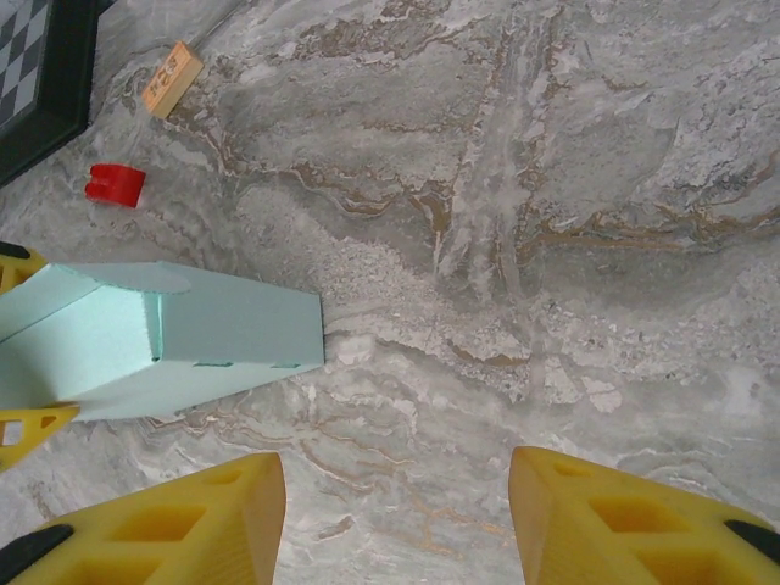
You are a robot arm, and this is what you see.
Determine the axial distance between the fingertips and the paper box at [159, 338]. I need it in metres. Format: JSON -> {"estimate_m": 0.091}
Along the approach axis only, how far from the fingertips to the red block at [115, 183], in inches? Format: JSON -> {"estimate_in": 13.0}
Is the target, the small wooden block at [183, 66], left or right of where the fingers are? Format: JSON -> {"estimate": "left"}
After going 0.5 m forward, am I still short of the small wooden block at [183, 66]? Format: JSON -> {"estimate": false}
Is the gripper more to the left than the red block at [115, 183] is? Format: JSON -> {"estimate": false}
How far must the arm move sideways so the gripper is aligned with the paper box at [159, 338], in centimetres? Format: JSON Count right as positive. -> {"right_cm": -9.2}
